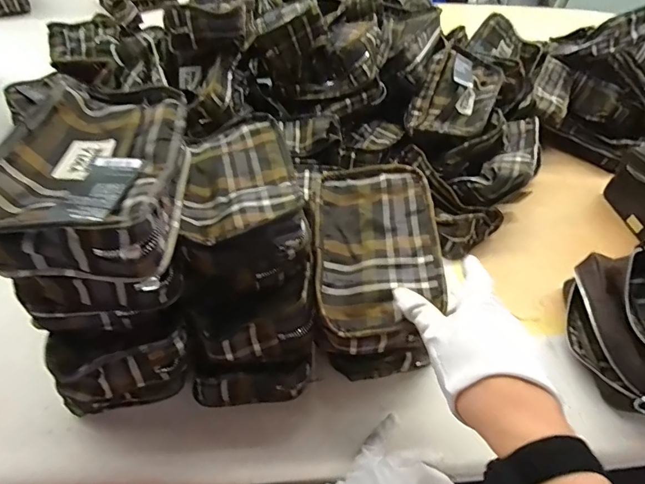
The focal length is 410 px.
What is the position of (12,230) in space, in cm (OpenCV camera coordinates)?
(-19.1, -0.7, 24.6)

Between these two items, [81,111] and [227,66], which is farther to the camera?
[227,66]

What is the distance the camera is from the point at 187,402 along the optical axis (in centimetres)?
43.4

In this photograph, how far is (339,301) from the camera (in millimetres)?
401

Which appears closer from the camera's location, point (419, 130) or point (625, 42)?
point (419, 130)

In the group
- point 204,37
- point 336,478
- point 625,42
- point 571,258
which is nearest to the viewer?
point 336,478

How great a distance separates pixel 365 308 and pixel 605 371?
330mm

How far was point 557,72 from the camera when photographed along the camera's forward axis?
81.2 cm

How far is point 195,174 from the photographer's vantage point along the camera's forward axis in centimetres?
42.1

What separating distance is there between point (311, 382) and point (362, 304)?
5.20 inches

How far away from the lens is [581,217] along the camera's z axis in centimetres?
72.3

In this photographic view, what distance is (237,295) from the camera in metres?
0.394

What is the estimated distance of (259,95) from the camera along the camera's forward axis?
2.302 feet

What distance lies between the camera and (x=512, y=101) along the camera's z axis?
0.829 metres

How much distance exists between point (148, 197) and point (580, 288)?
0.537 metres

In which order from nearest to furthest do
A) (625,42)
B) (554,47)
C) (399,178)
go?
(399,178)
(625,42)
(554,47)

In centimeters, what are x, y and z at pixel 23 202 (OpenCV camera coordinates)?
(-20.6, -2.7, 27.5)

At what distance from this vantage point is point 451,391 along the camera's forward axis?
0.942ft

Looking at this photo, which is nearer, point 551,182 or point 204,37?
point 204,37

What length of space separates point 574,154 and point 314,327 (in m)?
0.685

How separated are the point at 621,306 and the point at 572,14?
122.3cm

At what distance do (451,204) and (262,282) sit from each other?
37.0cm

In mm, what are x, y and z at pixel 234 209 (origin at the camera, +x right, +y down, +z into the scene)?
(-79, -29, 368)
